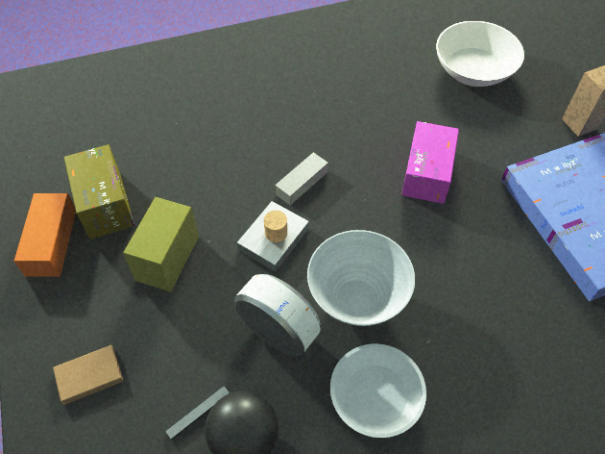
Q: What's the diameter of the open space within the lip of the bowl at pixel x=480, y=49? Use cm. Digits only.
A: 10.9
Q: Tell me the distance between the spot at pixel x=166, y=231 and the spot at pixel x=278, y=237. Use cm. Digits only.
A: 12.0
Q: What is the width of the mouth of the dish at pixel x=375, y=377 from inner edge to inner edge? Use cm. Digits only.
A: 8.4
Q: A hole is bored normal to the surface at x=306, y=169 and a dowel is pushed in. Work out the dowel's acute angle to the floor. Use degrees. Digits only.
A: 90
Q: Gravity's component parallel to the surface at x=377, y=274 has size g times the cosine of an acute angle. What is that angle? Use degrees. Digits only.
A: 37
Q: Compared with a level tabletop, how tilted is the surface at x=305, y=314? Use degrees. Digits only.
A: 45
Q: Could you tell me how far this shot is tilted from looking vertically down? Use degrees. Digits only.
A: 33
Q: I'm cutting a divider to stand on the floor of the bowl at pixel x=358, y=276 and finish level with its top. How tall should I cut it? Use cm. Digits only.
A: 5.1
